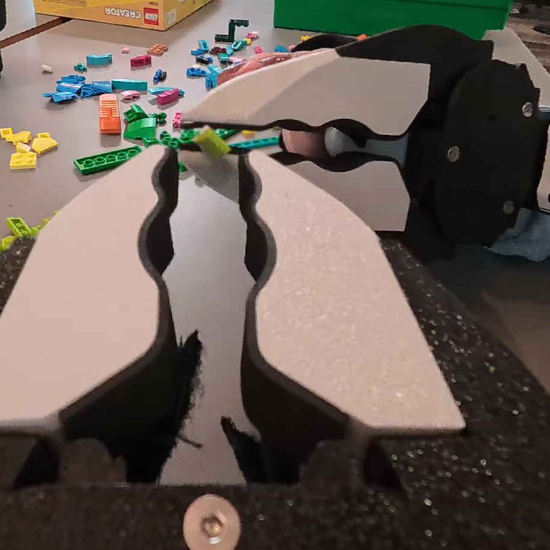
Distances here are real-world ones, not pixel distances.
Next, the distance between pixel 102,381 and pixel 537,481.
5.5 centimetres
From the camera, how far is pixel 87,98?
38.2 centimetres
Pixel 65,67 is it farther from camera than pixel 102,381?
yes
Which of the two, pixel 274,169 or pixel 537,481, is further from the camera?
pixel 274,169
How distant is pixel 87,98 from pixel 437,359?
39.4 centimetres
Which sits closer to the camera, pixel 437,359 or pixel 415,169, in this frame?
pixel 437,359
